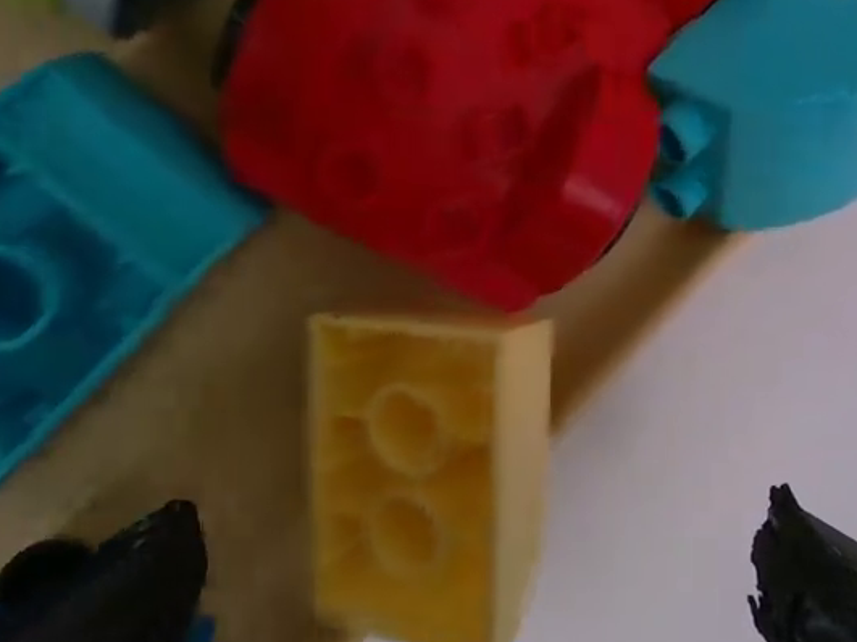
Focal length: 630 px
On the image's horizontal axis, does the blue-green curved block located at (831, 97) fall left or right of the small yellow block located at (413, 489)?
right
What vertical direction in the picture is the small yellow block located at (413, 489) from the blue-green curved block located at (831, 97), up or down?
down
